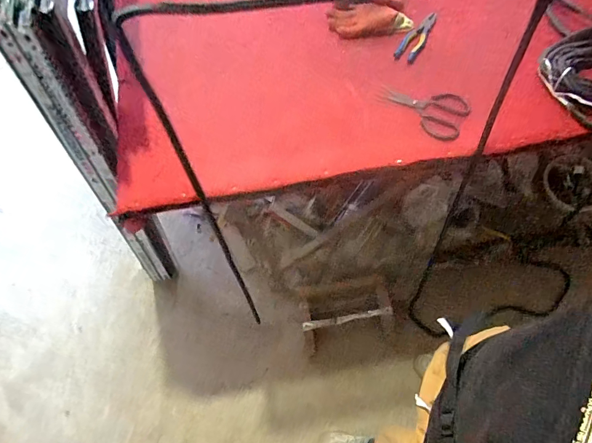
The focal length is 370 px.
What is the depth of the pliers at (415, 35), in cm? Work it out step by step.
Edges: (436, 15), (406, 62)
Real size across the line of sight ~ 15.7 cm
Size in the image = sqrt((436 - 406)**2 + (62 - 15)**2) = 56 px
Depth = focal length * real size / size in the image = 370 * 15.7 / 56 = 103.7 cm
